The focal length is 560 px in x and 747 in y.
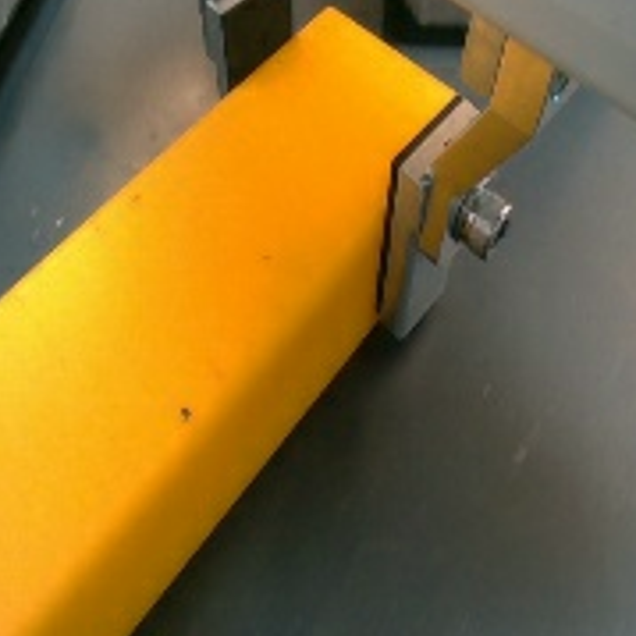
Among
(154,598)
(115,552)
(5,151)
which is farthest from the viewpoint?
(5,151)

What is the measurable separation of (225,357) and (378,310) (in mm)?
47

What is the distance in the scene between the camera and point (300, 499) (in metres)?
0.126

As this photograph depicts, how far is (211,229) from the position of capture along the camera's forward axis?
0.110 metres

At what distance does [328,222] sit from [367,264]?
0.038 ft

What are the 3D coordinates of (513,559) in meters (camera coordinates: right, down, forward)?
(0.042, 0.039, 0.118)

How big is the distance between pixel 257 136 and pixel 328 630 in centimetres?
8.0

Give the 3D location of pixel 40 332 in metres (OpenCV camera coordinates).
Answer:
(-0.050, 0.002, 0.099)

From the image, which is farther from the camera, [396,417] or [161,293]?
[396,417]

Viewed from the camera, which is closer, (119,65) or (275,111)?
(275,111)

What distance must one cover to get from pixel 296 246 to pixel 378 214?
1.8 centimetres

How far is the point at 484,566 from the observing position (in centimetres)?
11.8

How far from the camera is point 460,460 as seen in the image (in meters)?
0.129

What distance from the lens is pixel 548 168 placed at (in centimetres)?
16.9

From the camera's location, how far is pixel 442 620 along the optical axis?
0.371 feet

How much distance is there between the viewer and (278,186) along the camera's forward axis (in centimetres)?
11.5

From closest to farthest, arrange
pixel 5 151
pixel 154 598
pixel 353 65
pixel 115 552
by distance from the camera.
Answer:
pixel 115 552, pixel 154 598, pixel 353 65, pixel 5 151

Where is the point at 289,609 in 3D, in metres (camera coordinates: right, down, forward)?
(-0.006, 0.046, 0.115)

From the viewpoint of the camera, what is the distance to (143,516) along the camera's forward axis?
0.089m

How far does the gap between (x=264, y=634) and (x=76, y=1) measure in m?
0.203

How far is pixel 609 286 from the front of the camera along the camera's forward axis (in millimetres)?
149

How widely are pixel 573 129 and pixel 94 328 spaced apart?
151 millimetres

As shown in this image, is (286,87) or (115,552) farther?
(286,87)
